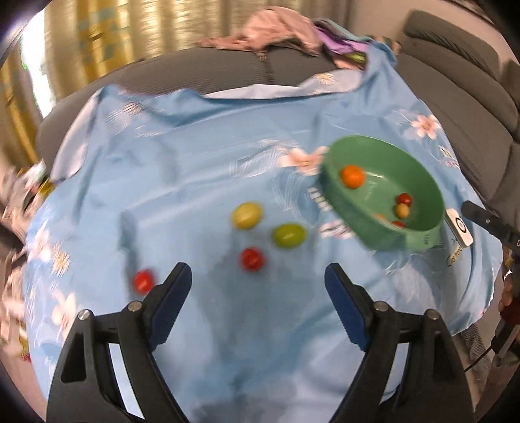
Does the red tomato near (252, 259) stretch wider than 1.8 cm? yes
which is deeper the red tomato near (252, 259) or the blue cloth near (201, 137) the blue cloth
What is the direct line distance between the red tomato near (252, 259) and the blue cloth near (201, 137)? about 32.1 cm
